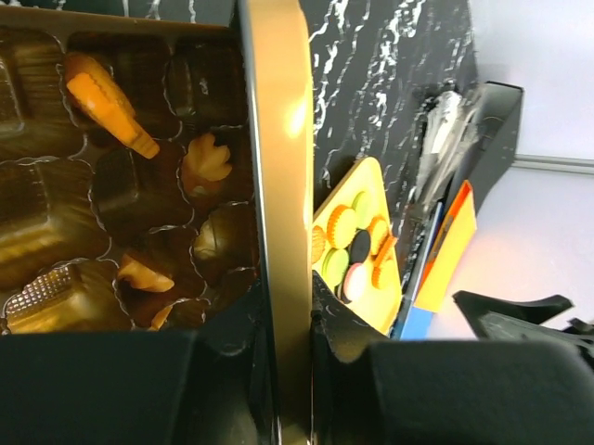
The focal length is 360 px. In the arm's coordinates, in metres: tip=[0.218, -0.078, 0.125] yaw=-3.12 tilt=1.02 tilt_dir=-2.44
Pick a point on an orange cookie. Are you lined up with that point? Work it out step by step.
Orange cookie: pixel (341, 231)
Going straight down, the gripper lands at: (140, 219)
Error right in the picture ≈ 0.216 m
Error up in the picture ≈ -0.059 m
Picture right, in the arm's axes = (cos(yaw), sin(yaw)) = (cos(-3.12), sin(-3.12)) = (-1.000, -0.022)
Picture up, in the arm's axes = (-sin(yaw), cos(yaw)) = (0.022, -1.000)
Move = error right × picture right + error up × picture up = 0.216 × (-1.000, -0.022) + (-0.059) × (0.022, -1.000) = (-0.217, 0.054) m
Target = tip + move = (0.218, -0.078) + (-0.217, 0.054) = (0.001, -0.024) m
Length of the move = √((-0.217)² + 0.054²) = 0.224 m
Lined up (within 0.02 m)? 0.224 ≥ 0.02, so no
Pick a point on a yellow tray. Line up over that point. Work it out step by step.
Yellow tray: pixel (378, 306)
Going straight down, the gripper lands at: (140, 219)
Error right in the picture ≈ 0.356 m
Error up in the picture ≈ -0.217 m
Picture right, in the arm's axes = (cos(yaw), sin(yaw)) = (cos(-3.12), sin(-3.12)) = (-1.000, -0.022)
Picture up, in the arm's axes = (-sin(yaw), cos(yaw)) = (0.022, -1.000)
Move = error right × picture right + error up × picture up = 0.356 × (-1.000, -0.022) + (-0.217) × (0.022, -1.000) = (-0.361, 0.209) m
Target = tip + move = (0.218, -0.078) + (-0.361, 0.209) = (-0.143, 0.131) m
Length of the move = √((-0.361)² + 0.209²) = 0.417 m
Lined up before moving (within 0.02 m)? 0.417 ≥ 0.02, so no
